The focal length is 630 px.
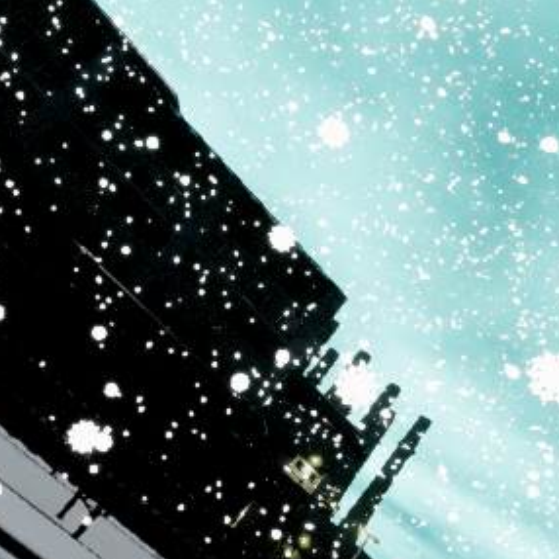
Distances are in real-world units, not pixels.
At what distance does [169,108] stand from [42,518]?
904 inches

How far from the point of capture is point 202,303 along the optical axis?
1182 inches

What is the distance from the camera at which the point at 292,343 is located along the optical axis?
31808 mm

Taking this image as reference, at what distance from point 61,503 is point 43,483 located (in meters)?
0.71

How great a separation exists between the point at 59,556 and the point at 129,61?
24730 millimetres

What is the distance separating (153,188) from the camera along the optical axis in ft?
96.7

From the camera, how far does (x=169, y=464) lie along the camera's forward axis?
23.6m

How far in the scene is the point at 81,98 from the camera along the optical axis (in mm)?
27929

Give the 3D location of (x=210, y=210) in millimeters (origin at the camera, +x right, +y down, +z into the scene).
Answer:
(-3435, -3271, 30295)

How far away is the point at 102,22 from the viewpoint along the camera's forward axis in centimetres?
2952

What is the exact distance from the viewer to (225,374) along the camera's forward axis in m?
30.3

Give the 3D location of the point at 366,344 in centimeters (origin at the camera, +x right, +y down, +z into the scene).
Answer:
(102, 80, 749)

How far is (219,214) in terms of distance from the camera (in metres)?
30.5

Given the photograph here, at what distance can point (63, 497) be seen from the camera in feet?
54.5

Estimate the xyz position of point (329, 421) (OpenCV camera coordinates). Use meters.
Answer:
(3.83, 11.37, 49.33)
